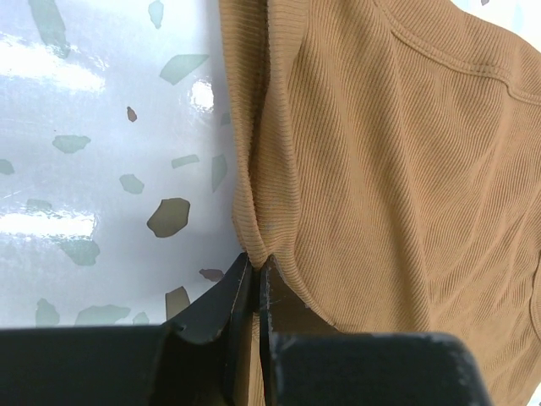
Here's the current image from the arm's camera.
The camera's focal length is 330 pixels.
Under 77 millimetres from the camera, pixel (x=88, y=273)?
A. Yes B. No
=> B
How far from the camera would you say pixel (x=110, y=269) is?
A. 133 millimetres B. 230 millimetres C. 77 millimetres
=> A
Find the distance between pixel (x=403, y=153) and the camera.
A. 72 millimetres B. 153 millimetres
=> B
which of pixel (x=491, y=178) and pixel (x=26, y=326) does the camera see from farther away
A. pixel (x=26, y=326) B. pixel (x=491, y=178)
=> B
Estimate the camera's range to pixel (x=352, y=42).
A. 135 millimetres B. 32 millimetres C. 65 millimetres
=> A
